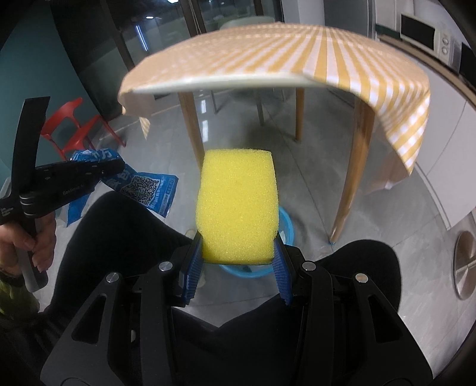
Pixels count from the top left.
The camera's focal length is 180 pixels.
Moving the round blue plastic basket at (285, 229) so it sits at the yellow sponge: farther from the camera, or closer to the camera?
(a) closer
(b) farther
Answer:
(a) closer
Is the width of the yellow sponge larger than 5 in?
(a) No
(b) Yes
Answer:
(a) No
